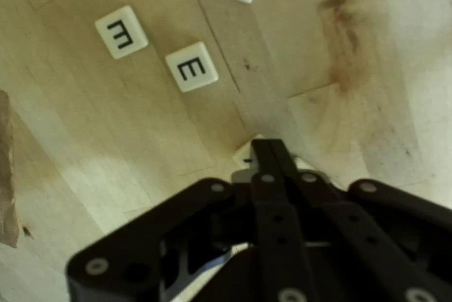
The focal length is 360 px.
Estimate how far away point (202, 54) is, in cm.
15.7
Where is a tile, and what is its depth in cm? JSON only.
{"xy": [119, 28], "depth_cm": 15.7}
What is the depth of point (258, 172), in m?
0.14
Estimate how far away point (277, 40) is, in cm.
14.9
